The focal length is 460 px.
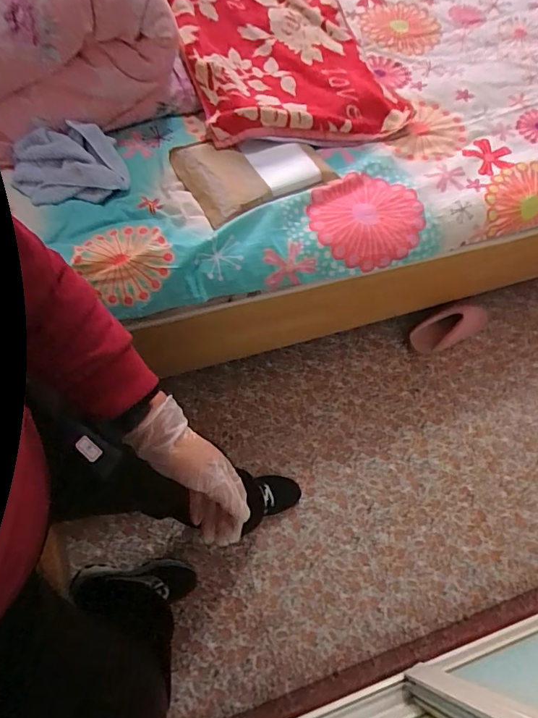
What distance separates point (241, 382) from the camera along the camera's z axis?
1.188 m

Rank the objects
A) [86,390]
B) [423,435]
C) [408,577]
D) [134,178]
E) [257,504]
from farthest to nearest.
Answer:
[423,435] → [408,577] → [257,504] → [134,178] → [86,390]

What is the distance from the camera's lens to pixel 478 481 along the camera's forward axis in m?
1.110

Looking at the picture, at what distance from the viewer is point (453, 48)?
1.062 meters

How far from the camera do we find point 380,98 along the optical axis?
0.912 m

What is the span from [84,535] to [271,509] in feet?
1.341

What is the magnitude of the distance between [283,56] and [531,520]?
1166 mm

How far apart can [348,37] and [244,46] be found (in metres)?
0.234

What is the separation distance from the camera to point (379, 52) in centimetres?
104.8

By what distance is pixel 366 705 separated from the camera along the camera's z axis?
2.560ft

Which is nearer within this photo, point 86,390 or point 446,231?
point 86,390

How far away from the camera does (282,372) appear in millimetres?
1207

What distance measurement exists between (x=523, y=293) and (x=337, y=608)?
39.34 inches

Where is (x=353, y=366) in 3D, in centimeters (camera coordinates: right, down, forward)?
(22.4, 2.0, 122.7)

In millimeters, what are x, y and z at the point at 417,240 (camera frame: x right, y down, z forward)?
(260, -207, 807)

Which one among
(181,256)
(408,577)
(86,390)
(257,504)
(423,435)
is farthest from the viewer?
(423,435)

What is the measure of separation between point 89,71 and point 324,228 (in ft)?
1.557

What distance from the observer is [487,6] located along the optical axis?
1123mm

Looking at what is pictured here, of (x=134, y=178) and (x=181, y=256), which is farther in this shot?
(x=134, y=178)

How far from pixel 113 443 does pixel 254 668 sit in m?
0.733

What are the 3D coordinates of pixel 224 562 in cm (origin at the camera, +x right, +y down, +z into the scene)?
(-9.7, 44.3, 100.8)

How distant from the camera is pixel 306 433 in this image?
3.755 ft
